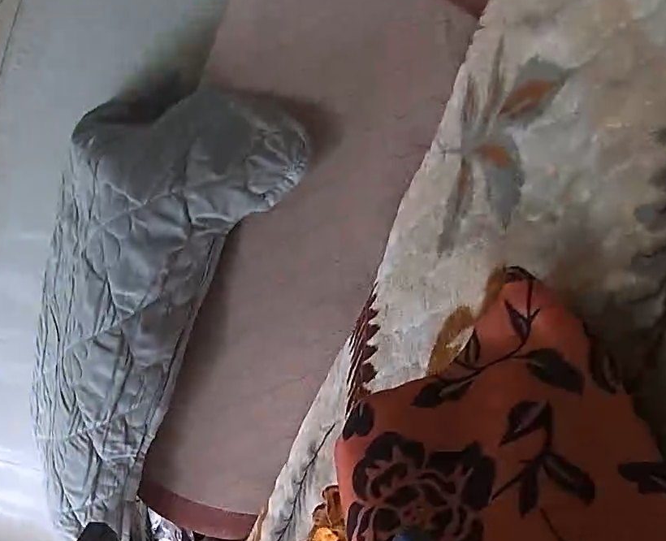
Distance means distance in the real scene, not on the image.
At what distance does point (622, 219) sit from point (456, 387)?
0.11 meters

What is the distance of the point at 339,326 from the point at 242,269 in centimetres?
11.1

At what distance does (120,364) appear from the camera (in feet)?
1.39

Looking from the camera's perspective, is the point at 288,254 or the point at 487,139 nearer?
the point at 487,139

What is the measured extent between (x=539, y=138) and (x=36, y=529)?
1.22 meters

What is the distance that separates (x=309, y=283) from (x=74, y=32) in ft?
1.71

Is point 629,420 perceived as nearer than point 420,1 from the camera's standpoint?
Yes

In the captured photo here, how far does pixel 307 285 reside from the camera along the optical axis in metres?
0.48

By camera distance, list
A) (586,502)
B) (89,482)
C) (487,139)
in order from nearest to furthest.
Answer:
(586,502), (487,139), (89,482)

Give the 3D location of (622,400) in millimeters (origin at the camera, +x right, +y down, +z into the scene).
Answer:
(113, 41, 165)

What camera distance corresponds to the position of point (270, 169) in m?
0.41

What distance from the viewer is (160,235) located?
0.40 m

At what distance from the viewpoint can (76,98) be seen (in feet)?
2.10

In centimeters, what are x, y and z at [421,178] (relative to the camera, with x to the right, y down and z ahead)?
(7.7, -8.1, 42.3)

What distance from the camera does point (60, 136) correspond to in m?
0.65

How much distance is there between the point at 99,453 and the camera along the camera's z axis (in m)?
0.46

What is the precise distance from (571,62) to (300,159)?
0.23 metres

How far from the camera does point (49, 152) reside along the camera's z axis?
0.66m

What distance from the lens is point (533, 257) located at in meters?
0.25

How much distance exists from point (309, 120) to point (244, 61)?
100 millimetres

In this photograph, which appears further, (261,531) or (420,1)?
(261,531)

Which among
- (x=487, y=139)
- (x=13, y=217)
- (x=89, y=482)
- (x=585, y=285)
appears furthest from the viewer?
(x=13, y=217)

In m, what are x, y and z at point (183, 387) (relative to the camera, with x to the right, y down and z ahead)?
(-0.158, 0.122, 0.501)
